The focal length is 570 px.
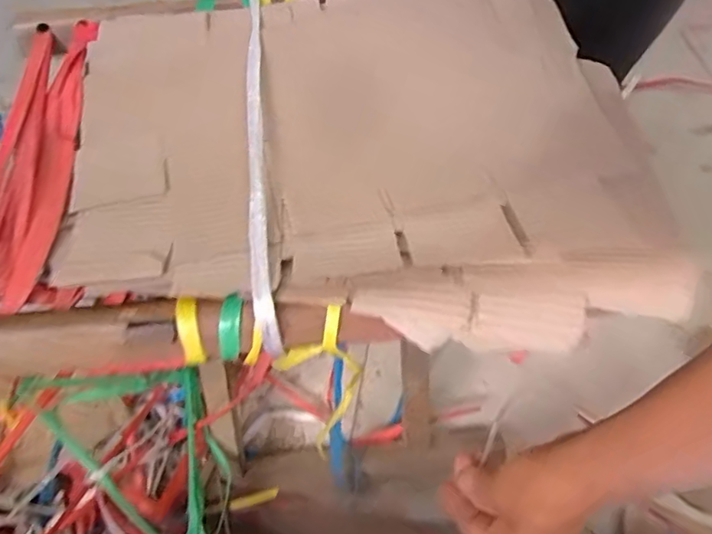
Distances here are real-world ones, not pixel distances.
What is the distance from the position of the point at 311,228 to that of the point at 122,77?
0.518 ft

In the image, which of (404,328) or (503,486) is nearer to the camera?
(404,328)

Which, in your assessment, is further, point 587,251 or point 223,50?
point 223,50

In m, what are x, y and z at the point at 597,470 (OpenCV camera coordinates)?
(0.133, 0.112, 0.314)

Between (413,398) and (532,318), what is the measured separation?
0.257m

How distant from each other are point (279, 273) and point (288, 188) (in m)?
0.053

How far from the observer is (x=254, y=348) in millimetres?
230

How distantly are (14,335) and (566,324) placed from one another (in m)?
0.217

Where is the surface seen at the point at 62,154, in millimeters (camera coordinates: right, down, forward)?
(-150, -58, 288)

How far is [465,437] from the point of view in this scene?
51.2 cm

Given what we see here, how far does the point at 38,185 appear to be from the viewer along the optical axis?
27.2cm

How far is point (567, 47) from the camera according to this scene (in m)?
0.327

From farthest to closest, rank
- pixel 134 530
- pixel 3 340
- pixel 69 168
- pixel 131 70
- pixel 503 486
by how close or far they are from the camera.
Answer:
pixel 134 530 > pixel 503 486 > pixel 131 70 > pixel 69 168 > pixel 3 340

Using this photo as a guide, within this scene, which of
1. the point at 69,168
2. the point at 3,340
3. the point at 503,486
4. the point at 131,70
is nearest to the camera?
the point at 3,340

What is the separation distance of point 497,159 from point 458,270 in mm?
82

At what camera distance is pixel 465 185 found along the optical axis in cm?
26.7

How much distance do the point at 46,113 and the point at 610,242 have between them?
0.283 metres

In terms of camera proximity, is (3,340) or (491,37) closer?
(3,340)

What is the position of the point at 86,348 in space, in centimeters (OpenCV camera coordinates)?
(-10.6, 3.2, 22.3)

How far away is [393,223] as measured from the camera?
0.250m

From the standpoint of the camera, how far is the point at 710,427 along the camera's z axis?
24.6 cm

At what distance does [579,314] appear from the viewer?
0.225m

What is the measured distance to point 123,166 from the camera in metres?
0.285
